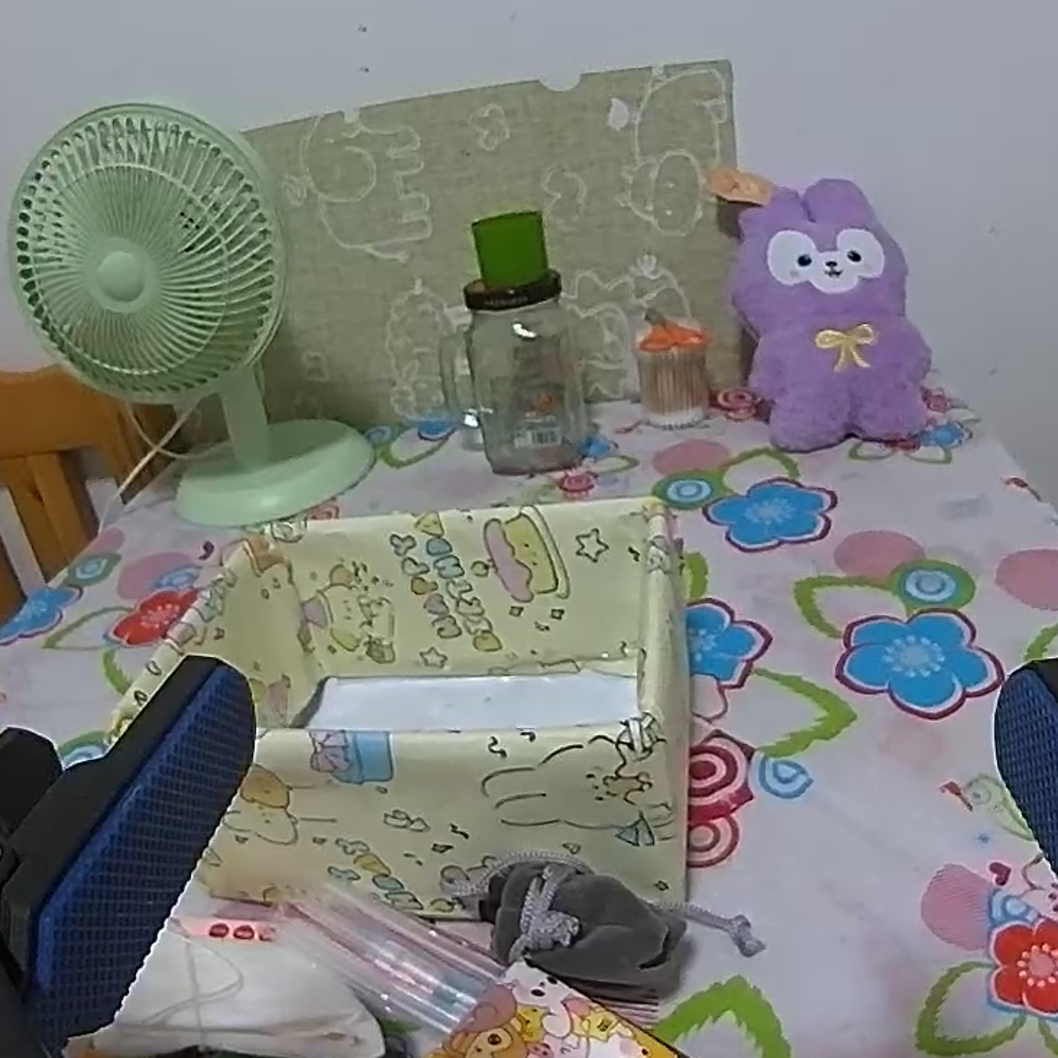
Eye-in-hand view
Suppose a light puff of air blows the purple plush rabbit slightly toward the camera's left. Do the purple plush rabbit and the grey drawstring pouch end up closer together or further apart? closer together
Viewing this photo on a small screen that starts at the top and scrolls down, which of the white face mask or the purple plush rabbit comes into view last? the white face mask
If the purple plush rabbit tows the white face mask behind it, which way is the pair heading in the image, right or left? right
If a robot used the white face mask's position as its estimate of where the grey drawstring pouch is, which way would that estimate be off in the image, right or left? left
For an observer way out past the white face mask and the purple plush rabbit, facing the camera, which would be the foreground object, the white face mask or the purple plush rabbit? the purple plush rabbit
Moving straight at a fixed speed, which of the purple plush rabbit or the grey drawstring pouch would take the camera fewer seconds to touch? the grey drawstring pouch
